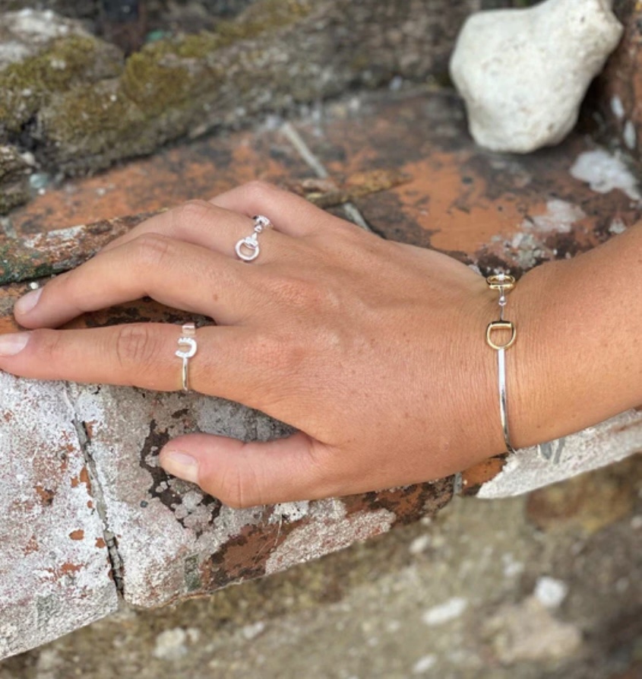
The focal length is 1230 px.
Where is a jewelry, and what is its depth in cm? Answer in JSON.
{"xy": [501, 348], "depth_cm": 37.2}
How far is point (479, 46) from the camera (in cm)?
45.9
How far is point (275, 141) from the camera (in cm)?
48.0
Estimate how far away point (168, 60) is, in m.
0.454
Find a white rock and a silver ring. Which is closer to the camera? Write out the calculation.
White rock: pixel (445, 611), depth ≈ 52.9 cm
Silver ring: pixel (187, 351), depth ≈ 34.8 cm
Compare the depths: 34.8 < 52.9
Answer: silver ring
